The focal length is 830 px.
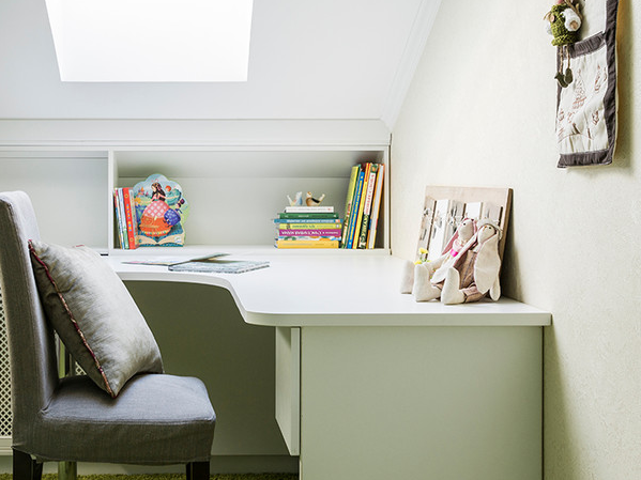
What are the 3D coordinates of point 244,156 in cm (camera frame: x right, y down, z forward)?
(-26, -29, 288)

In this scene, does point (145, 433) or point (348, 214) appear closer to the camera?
point (145, 433)

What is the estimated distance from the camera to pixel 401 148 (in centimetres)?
273

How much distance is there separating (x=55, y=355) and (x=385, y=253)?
4.26 feet

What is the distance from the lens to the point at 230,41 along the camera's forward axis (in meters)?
2.68

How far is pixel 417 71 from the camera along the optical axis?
8.21 ft

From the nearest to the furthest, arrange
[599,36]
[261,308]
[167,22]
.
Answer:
[599,36] < [261,308] < [167,22]

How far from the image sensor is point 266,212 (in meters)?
3.05

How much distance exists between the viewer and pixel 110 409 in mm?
1788

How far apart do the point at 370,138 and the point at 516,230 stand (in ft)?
3.79

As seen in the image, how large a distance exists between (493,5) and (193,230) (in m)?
1.53

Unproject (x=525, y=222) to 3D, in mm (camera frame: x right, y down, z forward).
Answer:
(419, -35, 1698)

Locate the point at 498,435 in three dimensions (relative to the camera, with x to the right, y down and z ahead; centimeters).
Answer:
(34, 37, 159)

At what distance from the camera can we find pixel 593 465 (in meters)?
1.41

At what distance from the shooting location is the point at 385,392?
1565mm

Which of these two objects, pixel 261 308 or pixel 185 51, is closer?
pixel 261 308

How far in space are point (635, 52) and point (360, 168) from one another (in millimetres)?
1651

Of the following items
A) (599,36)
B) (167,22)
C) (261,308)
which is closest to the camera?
(599,36)

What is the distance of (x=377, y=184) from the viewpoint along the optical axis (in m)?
2.88

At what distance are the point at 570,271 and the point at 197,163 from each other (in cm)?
173

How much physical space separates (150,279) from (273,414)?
858 mm

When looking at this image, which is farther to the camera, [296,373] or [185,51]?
[185,51]

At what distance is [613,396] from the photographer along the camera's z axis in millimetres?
1336
